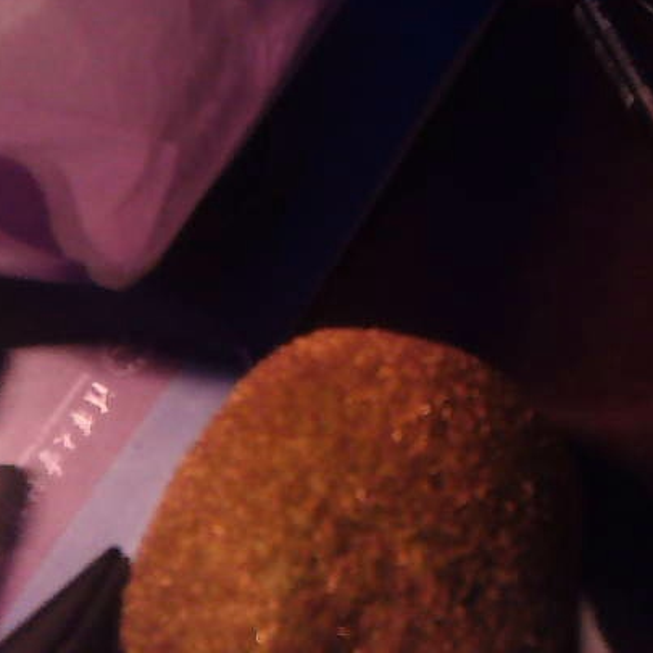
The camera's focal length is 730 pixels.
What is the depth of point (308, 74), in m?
0.17
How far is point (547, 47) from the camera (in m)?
0.17
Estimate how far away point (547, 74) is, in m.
0.17
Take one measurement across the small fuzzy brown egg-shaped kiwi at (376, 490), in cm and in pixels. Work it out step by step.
Real size ≈ 4.9 cm
Edge pixels: (166, 490), (571, 490)
Size in the image = 571 − 166 = 405 px
